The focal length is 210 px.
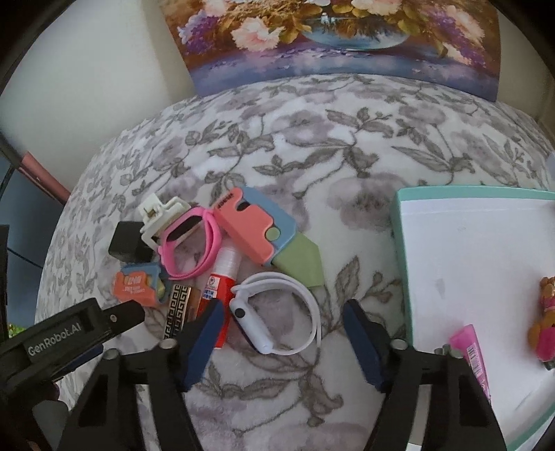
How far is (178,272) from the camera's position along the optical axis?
17.5cm

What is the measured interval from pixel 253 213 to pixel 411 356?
136 millimetres

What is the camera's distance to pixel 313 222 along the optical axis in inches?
6.44

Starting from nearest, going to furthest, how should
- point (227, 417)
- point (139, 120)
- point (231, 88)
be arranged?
point (227, 417)
point (231, 88)
point (139, 120)

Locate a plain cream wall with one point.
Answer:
[86, 69]

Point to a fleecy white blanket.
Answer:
(312, 145)

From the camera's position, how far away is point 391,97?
20.7cm

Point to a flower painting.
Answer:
(333,38)

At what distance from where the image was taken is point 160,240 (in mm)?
167

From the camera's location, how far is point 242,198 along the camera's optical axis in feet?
0.545

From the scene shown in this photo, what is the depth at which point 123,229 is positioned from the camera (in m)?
0.187

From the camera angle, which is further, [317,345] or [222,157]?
[222,157]

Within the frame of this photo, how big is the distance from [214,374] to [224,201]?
13.9 centimetres

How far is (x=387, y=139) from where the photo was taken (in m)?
0.179

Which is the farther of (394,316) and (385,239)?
(385,239)

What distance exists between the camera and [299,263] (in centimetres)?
14.3

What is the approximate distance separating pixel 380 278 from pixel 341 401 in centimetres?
8.8

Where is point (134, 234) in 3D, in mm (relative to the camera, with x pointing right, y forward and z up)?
(-150, 180, 10)

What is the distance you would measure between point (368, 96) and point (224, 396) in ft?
1.177

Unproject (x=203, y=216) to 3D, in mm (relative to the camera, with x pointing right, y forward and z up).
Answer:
(-61, 159, 22)
